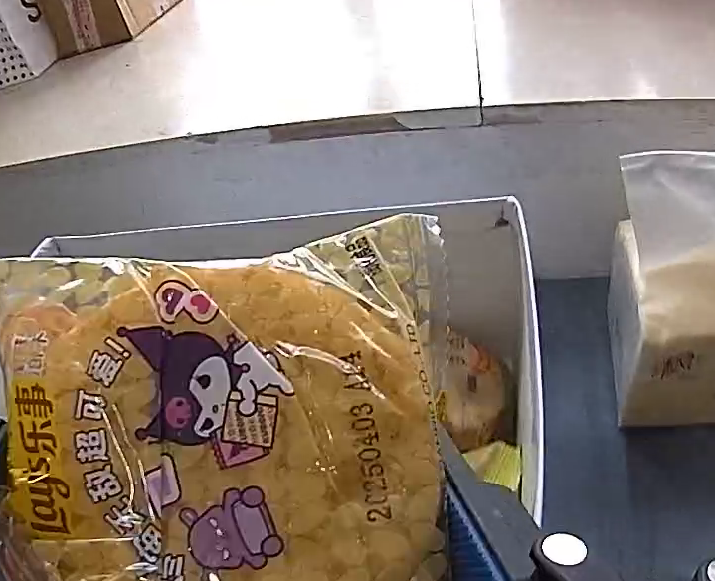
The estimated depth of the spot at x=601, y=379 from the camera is 349 mm.
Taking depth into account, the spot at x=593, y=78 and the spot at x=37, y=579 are 394 mm apart.
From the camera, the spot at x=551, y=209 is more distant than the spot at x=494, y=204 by 94 mm.
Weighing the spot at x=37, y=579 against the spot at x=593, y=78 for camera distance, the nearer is the spot at x=37, y=579.
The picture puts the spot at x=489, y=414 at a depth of 303 mm.
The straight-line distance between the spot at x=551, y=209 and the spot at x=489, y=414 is 155 mm.
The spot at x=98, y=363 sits 98 mm from the camera.
